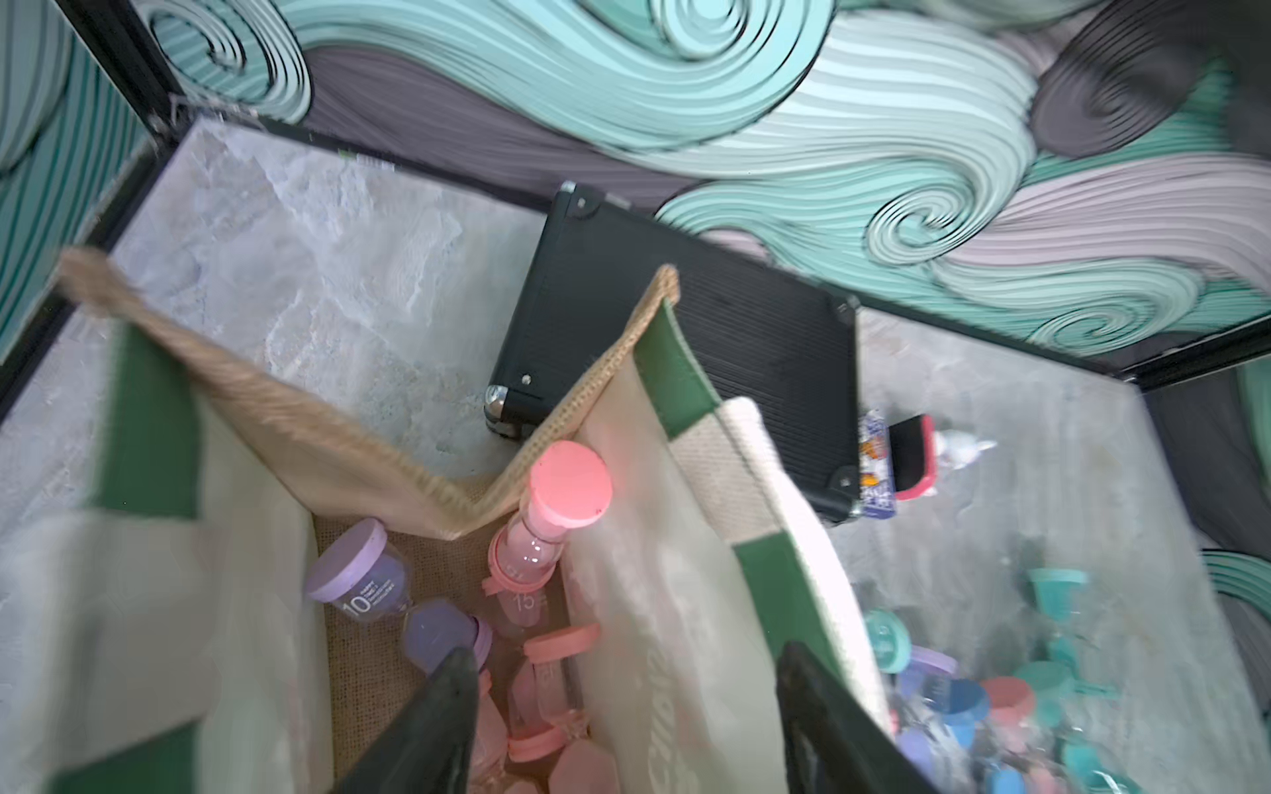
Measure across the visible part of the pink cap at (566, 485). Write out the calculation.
Actual size: about 4.1 cm
Edges: (529, 500), (607, 469)
Size in pixels = sqrt((607 - 529)^2 + (500 - 469)^2) = 84 px
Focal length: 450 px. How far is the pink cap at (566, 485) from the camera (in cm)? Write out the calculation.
Depth = focal length * actual size / size in pixels = 450 * 4.1 / 84 = 22.0 cm
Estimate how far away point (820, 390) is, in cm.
37.9
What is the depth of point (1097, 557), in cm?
48.4
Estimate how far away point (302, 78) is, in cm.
37.9
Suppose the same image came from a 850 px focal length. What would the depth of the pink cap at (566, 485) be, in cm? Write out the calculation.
Depth = focal length * actual size / size in pixels = 850 * 4.1 / 84 = 41.5 cm
